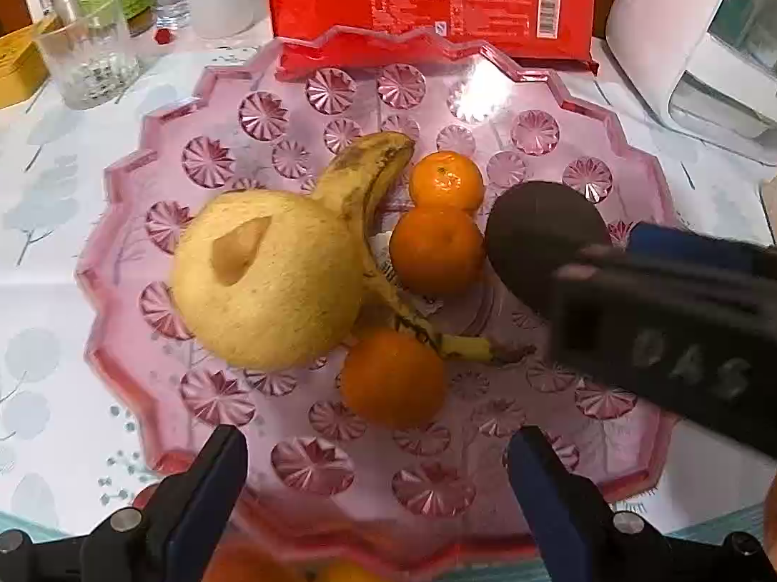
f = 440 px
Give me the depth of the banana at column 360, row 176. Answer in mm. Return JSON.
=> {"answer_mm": 212}
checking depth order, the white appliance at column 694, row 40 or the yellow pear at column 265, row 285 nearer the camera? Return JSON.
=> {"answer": "yellow pear"}
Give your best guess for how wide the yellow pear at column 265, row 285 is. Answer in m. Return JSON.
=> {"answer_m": 0.068}
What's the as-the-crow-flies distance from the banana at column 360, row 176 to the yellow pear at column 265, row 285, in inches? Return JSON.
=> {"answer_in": 4.1}
